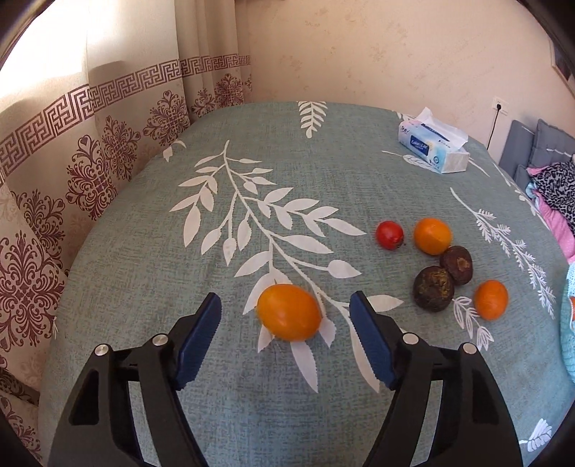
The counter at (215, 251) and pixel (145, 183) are 18 centimetres apart.
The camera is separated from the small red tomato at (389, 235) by 19 centimetres.
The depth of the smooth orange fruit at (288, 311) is 13 centimetres.
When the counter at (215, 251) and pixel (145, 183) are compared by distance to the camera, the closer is the counter at (215, 251).
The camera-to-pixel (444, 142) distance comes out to 28 centimetres.
